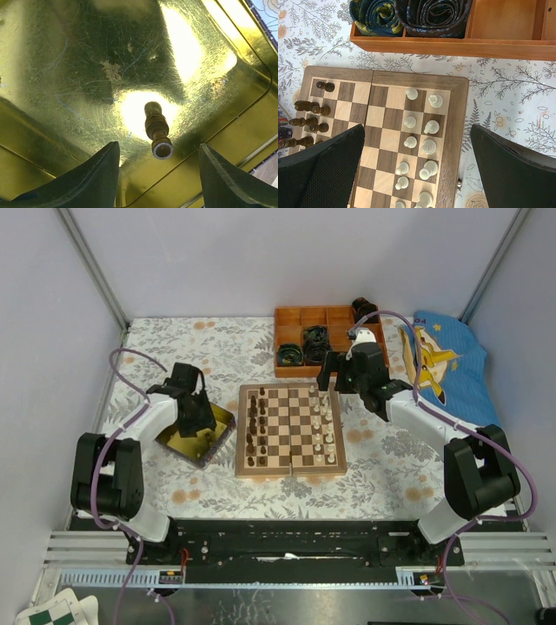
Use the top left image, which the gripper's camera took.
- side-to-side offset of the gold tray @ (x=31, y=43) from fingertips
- 7.3 cm to the left
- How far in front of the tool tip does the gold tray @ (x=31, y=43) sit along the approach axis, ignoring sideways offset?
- 4.1 cm
